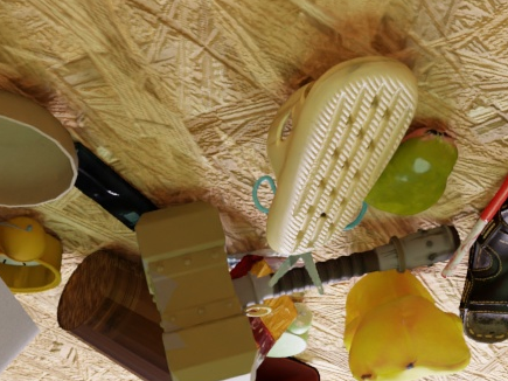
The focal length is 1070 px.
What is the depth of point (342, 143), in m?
0.907
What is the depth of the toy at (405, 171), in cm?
100.6
